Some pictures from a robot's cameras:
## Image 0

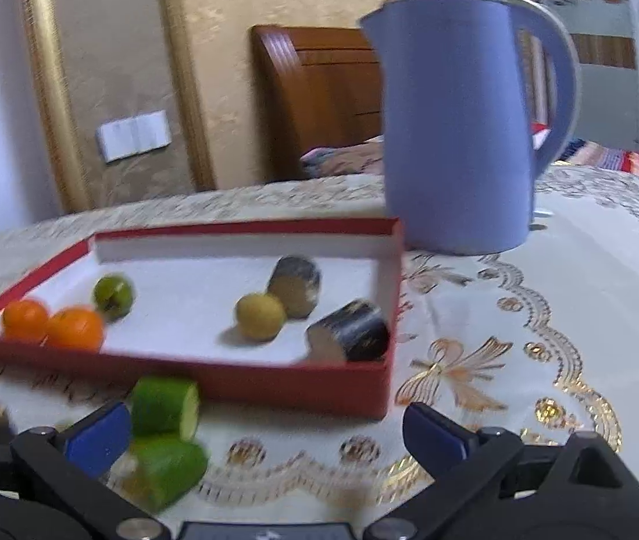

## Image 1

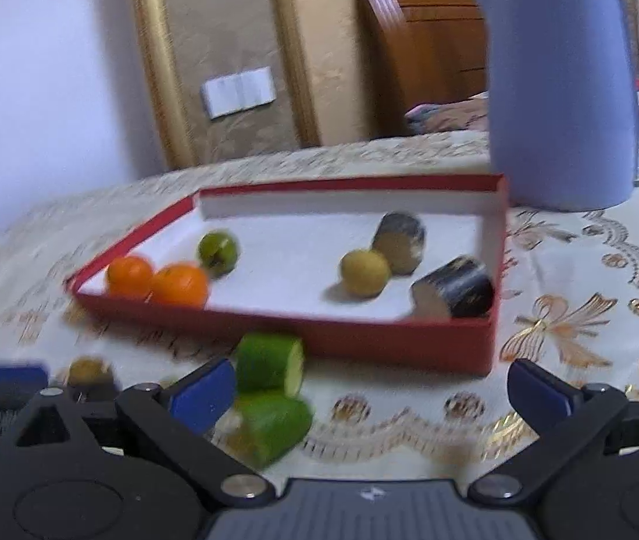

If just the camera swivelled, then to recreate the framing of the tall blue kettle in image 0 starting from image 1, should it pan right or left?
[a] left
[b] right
b
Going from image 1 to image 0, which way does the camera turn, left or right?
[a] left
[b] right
b
